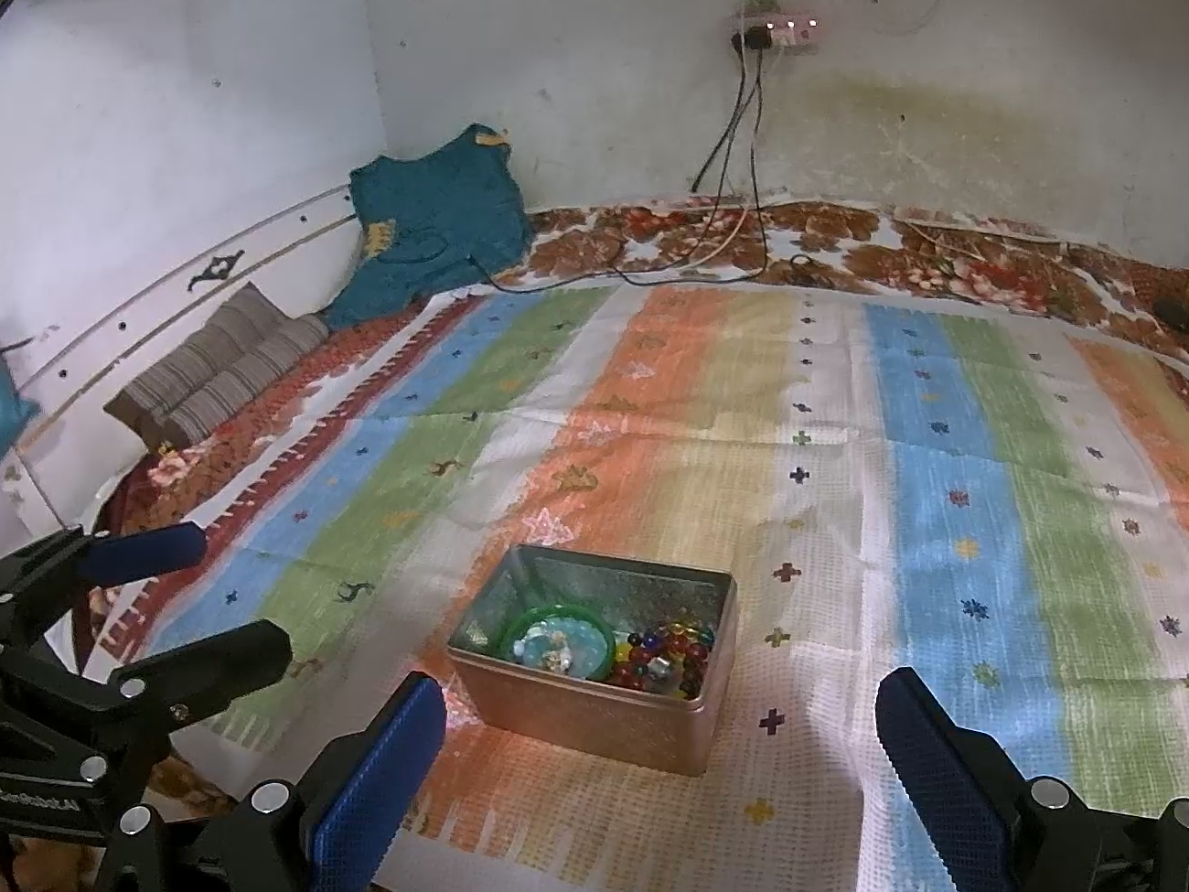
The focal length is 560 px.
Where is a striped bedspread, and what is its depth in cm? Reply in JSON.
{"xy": [1029, 511], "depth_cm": 40.6}
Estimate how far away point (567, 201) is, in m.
1.10
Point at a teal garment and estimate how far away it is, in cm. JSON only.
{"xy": [450, 209], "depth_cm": 96.8}
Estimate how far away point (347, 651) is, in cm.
34.0
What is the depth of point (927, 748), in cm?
8.8
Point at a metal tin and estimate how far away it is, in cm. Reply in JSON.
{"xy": [592, 717], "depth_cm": 26.3}
